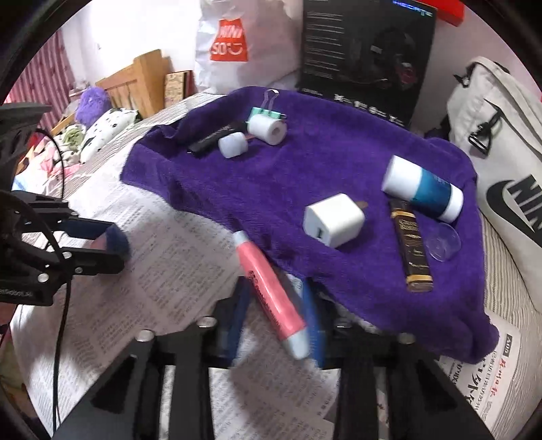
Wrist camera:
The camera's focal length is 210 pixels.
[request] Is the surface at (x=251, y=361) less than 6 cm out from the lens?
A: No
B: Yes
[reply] A
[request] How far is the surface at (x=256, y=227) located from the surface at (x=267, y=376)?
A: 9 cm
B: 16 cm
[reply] A
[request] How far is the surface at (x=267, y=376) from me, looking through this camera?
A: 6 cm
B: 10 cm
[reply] B
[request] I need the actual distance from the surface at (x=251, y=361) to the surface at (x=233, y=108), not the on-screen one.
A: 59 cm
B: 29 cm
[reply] B
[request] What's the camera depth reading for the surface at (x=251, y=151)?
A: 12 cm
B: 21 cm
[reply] B
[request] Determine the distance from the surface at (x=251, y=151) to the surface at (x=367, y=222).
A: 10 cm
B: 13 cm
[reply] B
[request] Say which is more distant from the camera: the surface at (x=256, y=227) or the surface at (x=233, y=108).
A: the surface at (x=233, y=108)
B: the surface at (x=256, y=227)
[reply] A
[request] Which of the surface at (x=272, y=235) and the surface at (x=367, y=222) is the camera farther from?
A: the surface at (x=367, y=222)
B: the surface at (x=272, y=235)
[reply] A
